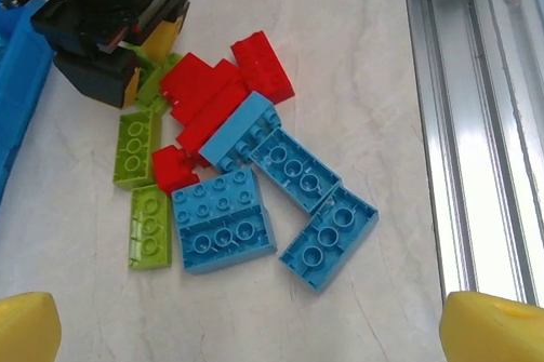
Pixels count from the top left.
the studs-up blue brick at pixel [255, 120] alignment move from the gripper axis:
Right: 7 mm / down: 42 mm.
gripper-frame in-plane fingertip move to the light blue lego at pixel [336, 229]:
Right: 59 mm / down: 93 mm.
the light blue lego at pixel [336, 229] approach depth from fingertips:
159 mm.
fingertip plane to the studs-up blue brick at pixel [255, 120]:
223 mm.
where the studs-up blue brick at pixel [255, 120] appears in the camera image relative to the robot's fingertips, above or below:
Above.
